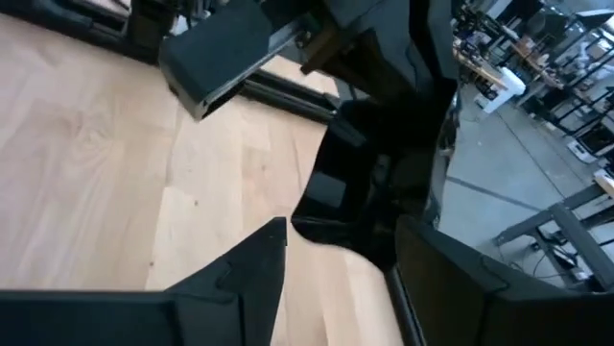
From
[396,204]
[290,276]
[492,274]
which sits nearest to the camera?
[492,274]

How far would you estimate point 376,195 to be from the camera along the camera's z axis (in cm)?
15.0

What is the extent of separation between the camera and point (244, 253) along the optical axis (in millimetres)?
74

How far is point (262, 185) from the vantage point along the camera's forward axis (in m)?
0.425

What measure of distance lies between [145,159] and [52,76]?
0.485 feet

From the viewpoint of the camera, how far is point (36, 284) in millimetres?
242

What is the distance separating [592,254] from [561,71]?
391.4 centimetres

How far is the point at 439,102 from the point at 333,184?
6.2 centimetres

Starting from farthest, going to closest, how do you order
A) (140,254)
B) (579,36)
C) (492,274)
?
1. (579,36)
2. (140,254)
3. (492,274)

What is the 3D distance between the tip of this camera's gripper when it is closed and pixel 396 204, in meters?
0.048

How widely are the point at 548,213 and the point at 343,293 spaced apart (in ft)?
8.272

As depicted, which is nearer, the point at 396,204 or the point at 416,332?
the point at 396,204

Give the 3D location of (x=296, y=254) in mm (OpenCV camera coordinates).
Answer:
(-15, 98, 386)

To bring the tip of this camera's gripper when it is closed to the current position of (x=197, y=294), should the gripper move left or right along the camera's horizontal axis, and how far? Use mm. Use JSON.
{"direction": "left", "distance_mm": 31}

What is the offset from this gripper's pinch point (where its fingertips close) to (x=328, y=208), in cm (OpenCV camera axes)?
(-0.1, -0.2, 4.5)

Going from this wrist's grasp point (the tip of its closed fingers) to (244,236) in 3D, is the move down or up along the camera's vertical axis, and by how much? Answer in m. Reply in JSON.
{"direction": "down", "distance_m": 0.053}

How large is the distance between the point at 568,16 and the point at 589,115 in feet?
5.063

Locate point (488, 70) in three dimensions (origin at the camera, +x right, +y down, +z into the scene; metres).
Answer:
(1.470, -0.855, 2.510)

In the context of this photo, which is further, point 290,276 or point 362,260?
point 362,260

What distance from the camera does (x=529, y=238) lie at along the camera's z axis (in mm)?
2676

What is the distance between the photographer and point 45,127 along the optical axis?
1.052 feet

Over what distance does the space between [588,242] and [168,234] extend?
108.12 inches

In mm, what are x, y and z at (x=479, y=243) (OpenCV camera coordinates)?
(1295, 515, 2340)

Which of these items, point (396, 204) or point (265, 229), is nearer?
point (265, 229)

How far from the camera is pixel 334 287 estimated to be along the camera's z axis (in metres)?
0.384

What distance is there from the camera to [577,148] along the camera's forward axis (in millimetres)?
5049

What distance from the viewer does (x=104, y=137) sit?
347mm
